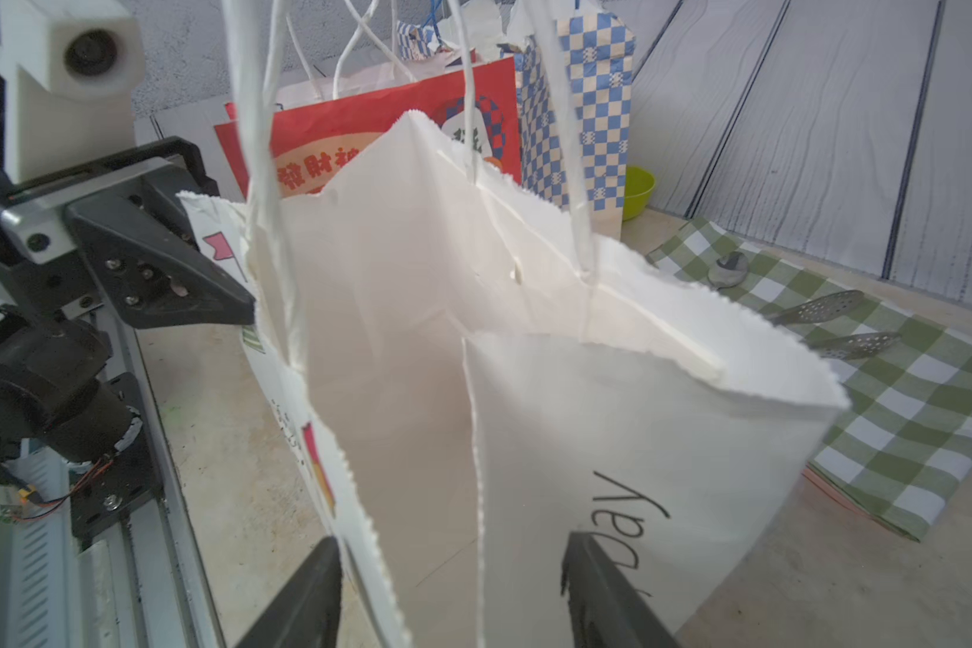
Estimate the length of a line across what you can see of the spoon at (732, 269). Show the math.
Actual size ~ 4.9 cm
Edges: (709, 282), (747, 261)
Size in pixels = sqrt((747 - 709)**2 + (282 - 261)**2) = 43 px
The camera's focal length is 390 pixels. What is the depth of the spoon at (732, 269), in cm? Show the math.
Depth = focal length * actual size / size in pixels = 390 * 4.9 / 43 = 44.4 cm
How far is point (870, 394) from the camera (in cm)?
32.5
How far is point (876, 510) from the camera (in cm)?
26.6
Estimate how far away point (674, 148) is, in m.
0.563
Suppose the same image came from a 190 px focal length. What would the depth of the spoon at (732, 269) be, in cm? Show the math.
Depth = focal length * actual size / size in pixels = 190 * 4.9 / 43 = 21.7 cm
